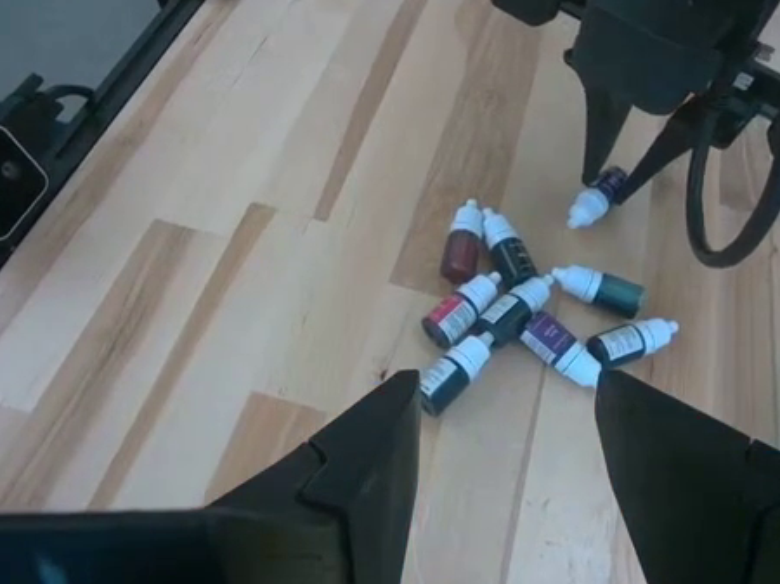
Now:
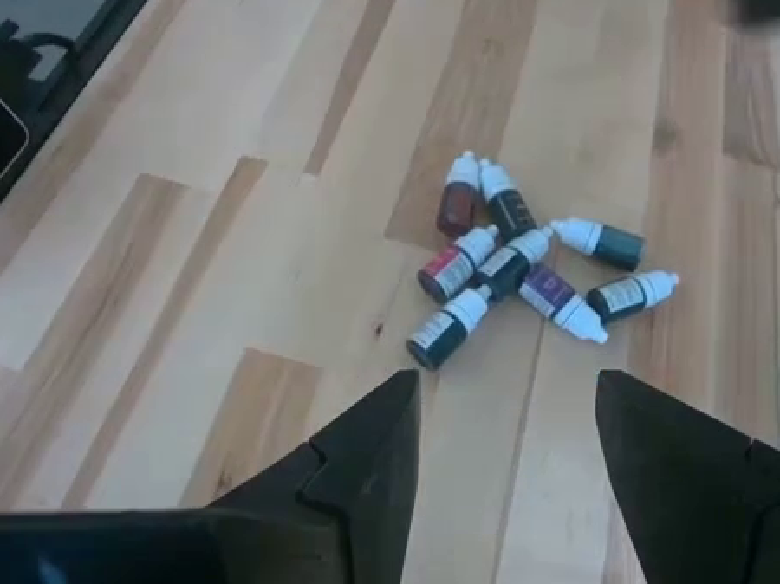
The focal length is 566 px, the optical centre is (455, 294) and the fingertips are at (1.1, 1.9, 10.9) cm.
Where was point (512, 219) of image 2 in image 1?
[514, 266]
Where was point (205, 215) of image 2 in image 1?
[215, 260]
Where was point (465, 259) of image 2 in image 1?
[468, 305]
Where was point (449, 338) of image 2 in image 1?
[452, 384]
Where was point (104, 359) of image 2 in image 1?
[114, 400]
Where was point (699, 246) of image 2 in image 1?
[697, 295]
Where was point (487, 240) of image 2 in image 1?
[490, 287]
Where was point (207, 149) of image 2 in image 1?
[218, 195]
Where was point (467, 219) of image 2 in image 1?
[470, 266]
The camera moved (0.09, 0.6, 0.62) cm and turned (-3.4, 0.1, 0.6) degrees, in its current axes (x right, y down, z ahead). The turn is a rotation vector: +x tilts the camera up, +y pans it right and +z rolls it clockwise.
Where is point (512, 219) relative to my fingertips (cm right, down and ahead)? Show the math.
Match in image 1: (514, 266)
Lens distortion: small
With the camera's turn undone = (514, 266) rotated by (3.4, -0.1, -0.6) degrees = (513, 232)
Disparity in y = 232 - 219 = 13 px
Pixels from centre = 232 - 294 = -62 px
Depth = (focal length * move down - pixels from centre * move ahead) / disparity = (566 * 0.6 - (-62) * 0.62) / 13 = (339.6 - (-38.44)) / 13 = 378.04 / 13 = 29.1 cm
Right of the camera = (x - centre x) * depth / focal length = (512 - 455) * 29.1 / 566 = 2.9 cm
Down from the camera = (y - centre y) * depth / focal length = (219 - 294) * 29.1 / 566 = -3.9 cm
Offset = (right, down, depth) - fingertips = (2.9, -3.9, 29.1) - (1.1, 1.9, 10.9) = (1.8, -5.8, 18.2) cm
Would the fingertips close on that exact spot? no
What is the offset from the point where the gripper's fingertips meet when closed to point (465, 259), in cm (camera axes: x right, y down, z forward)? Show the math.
Match in image 1: (468, 305)
Lens distortion: small, but the parallax is too slight for a reliable depth
Depth ~ 27.0 cm
Right of the camera = (x - centre x) * depth / focal length = (465 - 455) * 27.0 / 566 = 0.5 cm
Down from the camera = (y - centre y) * depth / focal length = (259 - 294) * 27.0 / 566 = -1.7 cm
Offset = (right, down, depth) - fingertips = (0.5, -1.7, 27.0) - (1.1, 1.9, 10.9) = (-0.6, -3.6, 16.1) cm
Would the fingertips close on that exact spot? no
